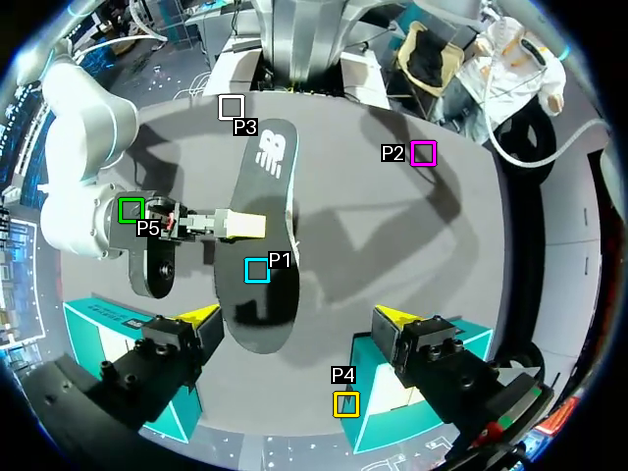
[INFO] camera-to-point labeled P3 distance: 0.451m
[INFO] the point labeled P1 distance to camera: 0.202m
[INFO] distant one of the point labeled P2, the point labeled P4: The point labeled P2
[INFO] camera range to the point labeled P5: 0.155m
